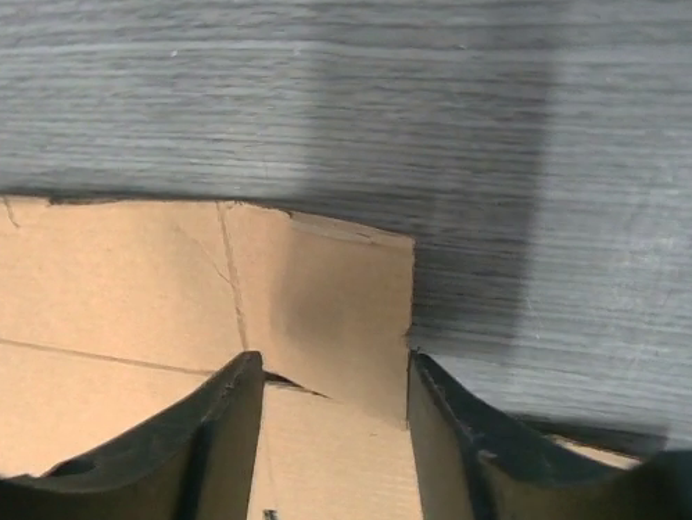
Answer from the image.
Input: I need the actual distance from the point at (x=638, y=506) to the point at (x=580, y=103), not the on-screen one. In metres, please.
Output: about 0.098 m
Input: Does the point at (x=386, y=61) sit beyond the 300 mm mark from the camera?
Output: no
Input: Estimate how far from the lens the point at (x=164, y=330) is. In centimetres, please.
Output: about 17.9 cm
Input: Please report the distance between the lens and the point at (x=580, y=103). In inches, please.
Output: about 4.7 in
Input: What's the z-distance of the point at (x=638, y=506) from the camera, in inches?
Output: about 1.6 in
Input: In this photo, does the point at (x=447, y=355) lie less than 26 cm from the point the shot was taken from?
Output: yes
